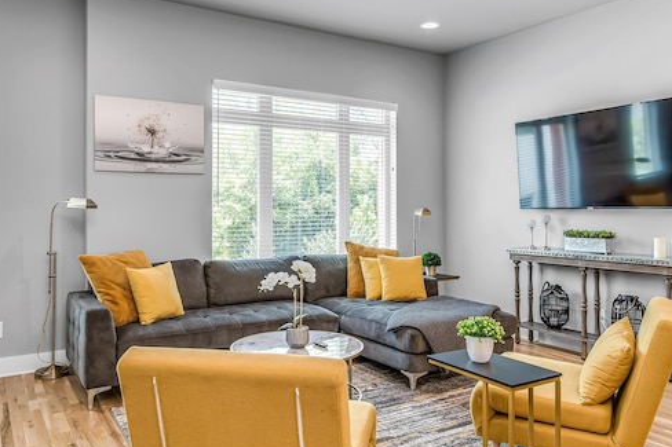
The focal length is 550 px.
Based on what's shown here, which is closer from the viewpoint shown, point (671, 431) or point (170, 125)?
point (671, 431)

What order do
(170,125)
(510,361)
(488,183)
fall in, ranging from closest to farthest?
(510,361)
(170,125)
(488,183)

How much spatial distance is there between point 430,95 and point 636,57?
6.99 feet

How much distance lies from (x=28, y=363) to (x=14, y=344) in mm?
179

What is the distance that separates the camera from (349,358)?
296 cm

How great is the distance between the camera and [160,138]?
174 inches

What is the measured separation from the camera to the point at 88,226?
4.14 meters

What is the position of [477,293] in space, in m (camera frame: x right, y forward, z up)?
(1.49, 5.81, -0.74)

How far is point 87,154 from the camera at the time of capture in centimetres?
416

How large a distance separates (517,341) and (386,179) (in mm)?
2069

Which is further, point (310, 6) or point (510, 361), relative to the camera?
point (310, 6)

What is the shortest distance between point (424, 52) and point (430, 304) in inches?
120

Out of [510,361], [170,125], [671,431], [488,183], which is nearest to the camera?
[510,361]

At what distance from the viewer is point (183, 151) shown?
453cm

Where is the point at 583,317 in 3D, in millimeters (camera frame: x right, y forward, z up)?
(2002, 4472, -760)

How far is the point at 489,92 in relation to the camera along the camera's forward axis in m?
5.67

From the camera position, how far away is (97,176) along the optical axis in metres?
4.17

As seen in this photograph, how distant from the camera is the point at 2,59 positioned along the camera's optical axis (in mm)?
3970

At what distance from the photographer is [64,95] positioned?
419 centimetres

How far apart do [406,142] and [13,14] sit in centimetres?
375

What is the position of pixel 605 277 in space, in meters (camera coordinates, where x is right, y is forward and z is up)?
(2.27, 4.67, -0.46)

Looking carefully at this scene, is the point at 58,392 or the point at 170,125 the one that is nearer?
the point at 58,392

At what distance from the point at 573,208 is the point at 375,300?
75.2 inches
